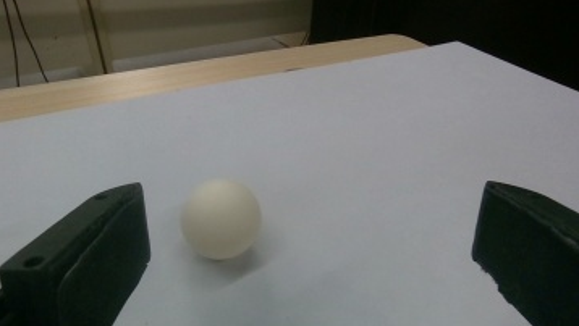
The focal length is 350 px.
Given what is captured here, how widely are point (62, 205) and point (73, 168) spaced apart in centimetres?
3.3

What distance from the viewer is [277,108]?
30.3cm

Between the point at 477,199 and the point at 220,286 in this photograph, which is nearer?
the point at 220,286

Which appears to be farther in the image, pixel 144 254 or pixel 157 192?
pixel 157 192

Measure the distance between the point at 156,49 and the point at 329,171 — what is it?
135.2cm

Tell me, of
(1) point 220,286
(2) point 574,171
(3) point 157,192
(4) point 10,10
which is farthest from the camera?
(4) point 10,10

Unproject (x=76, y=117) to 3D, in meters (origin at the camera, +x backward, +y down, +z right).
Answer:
(-0.263, -0.035, -0.163)

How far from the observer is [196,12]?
55.16 inches

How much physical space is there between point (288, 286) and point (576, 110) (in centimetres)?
36.4

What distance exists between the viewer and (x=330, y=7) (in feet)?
4.172

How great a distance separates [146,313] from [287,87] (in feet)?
0.778

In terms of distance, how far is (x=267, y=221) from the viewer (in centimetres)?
20.2

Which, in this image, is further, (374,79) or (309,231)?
(374,79)

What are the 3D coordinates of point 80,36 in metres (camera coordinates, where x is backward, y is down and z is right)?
(-1.216, -0.448, -0.739)

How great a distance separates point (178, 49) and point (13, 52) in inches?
22.10

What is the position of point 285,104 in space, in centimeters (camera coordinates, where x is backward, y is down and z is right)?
(-31.1, -5.2, -0.4)

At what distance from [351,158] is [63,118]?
218 mm

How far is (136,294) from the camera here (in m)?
0.158

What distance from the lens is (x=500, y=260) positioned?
76 mm

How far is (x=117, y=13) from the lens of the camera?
1.245 metres

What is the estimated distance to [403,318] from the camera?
6.51 inches

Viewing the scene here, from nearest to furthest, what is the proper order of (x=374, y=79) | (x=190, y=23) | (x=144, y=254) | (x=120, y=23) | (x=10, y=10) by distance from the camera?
(x=144, y=254)
(x=374, y=79)
(x=10, y=10)
(x=120, y=23)
(x=190, y=23)

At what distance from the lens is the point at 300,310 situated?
0.162m
